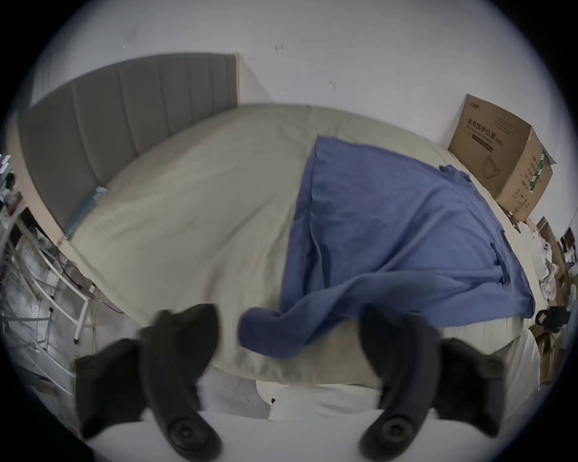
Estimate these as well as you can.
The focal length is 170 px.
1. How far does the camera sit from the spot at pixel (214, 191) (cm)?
22.1 cm
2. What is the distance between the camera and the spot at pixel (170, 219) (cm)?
18.1 cm
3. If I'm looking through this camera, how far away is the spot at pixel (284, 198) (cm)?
21.4 cm
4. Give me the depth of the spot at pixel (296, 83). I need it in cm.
76.2 cm
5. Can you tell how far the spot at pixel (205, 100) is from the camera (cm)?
55.7 cm
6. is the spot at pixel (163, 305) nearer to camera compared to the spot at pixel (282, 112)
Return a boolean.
True
